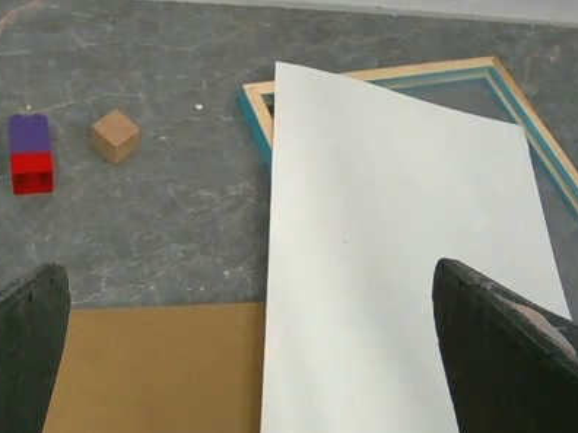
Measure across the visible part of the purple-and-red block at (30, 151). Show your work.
Physical size ≈ 6.4 cm
Endpoints: (27, 116), (34, 192)
Size in the image = sqrt((34 - 27)^2 + (192 - 116)^2) = 76 px
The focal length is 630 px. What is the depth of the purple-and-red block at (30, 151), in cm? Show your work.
Depth = focal length * physical size / size in the image = 630 * 6.4 / 76 = 53.1 cm
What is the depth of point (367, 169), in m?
0.628
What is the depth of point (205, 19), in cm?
68.7
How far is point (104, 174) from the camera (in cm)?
54.9
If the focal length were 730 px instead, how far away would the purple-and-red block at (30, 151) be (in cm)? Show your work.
Depth = focal length * physical size / size in the image = 730 * 6.4 / 76 = 61.5 cm
